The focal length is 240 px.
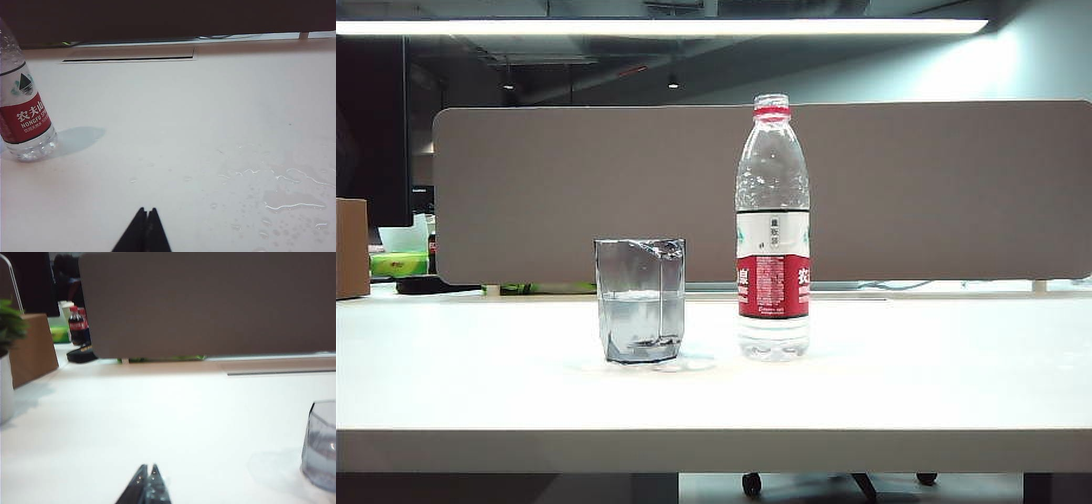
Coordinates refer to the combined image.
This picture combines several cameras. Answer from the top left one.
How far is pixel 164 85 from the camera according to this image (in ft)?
1.682

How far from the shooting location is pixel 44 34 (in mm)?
802

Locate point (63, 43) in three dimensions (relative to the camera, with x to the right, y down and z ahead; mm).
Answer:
(-368, -280, 825)

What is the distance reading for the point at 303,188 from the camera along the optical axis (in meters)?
0.263

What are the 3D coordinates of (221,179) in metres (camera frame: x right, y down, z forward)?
(0.059, 0.064, 0.283)

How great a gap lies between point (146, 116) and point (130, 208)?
0.187 m

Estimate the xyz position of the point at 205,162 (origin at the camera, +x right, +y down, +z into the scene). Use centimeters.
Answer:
(4.5, 4.7, 30.8)

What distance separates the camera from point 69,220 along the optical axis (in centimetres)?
25.1

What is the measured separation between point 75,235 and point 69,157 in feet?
0.421

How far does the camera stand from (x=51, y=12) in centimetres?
74.5

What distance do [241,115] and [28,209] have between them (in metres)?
0.322

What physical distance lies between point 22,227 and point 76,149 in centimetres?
12.6

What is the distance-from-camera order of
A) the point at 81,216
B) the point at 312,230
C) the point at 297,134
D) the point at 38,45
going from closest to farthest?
the point at 312,230, the point at 81,216, the point at 297,134, the point at 38,45

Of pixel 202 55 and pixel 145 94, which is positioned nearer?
pixel 145 94

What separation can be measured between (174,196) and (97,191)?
91 millimetres

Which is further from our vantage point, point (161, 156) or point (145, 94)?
point (145, 94)

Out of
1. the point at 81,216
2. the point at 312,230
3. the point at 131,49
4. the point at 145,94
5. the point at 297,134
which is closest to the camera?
the point at 312,230

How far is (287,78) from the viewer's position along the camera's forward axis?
497 millimetres

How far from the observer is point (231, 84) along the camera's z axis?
1.616 ft

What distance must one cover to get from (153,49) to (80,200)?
0.561 meters

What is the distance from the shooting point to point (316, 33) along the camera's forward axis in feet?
2.376

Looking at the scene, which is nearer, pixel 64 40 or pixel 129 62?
pixel 129 62

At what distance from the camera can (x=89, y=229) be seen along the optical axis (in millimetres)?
241
